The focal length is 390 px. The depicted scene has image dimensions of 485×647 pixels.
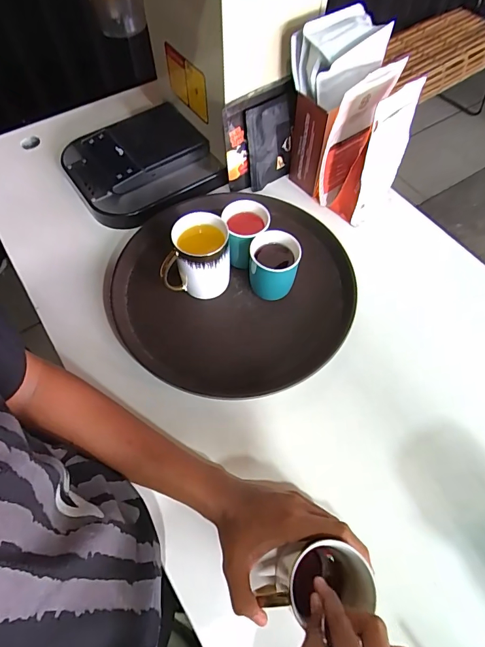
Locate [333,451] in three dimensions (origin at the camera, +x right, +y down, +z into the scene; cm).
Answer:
(11.0, 15.5, 46.8)

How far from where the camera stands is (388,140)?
1.797 feet

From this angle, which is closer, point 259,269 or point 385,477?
point 385,477

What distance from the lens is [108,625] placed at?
0.272 meters

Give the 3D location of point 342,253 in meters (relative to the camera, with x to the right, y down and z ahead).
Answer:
(0.153, -0.108, 0.594)

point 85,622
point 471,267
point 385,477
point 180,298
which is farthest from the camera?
point 471,267

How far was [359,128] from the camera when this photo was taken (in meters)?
0.584

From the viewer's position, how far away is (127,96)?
0.792m

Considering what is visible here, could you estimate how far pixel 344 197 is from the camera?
621 millimetres

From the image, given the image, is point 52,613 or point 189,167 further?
point 189,167

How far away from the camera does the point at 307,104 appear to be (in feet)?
1.813

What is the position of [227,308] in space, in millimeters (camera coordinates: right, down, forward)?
(-22, -21, 547)

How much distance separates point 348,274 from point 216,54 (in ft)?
1.847

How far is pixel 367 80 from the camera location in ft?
1.608

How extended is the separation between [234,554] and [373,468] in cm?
20.0

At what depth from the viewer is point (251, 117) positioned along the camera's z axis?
1.857 ft

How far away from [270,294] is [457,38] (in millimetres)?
2139

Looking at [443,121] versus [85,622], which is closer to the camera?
[85,622]

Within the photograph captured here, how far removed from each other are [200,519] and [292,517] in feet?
0.403

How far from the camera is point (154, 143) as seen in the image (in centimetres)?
64.5

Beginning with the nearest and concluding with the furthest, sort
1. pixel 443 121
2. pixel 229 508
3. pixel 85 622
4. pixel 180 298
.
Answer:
pixel 85 622 < pixel 229 508 < pixel 180 298 < pixel 443 121

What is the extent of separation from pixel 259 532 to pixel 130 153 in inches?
22.92

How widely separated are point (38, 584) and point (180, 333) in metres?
0.352
